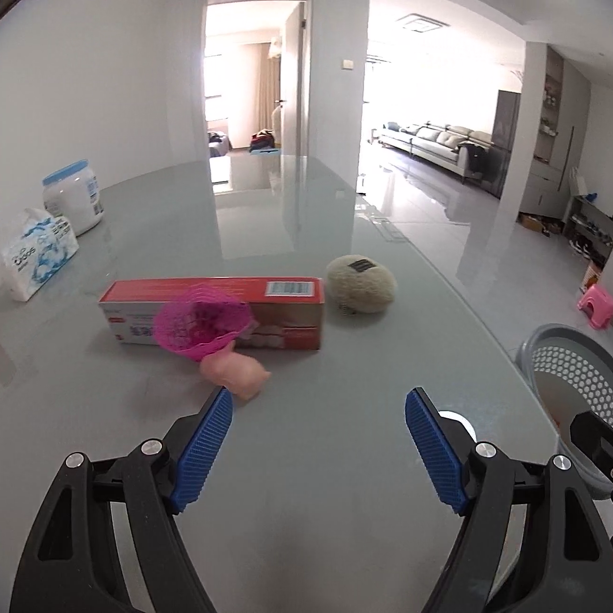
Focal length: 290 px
quick one: does the pink plastic shuttlecock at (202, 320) move right or left to get to the beige ball?
right
Would you say the beige ball is wider than 11 centimeters?
no
